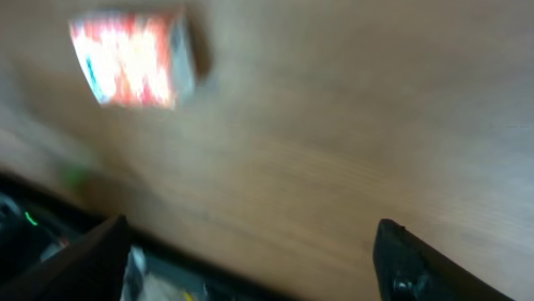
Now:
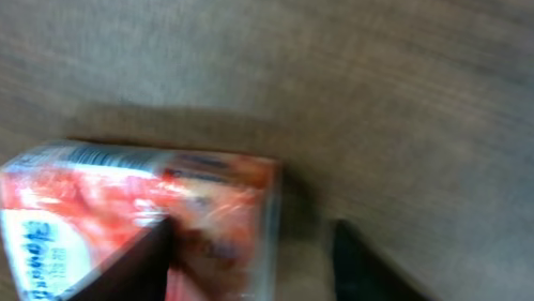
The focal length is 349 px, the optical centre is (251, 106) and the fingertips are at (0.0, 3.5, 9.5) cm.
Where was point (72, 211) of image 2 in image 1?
[99, 38]
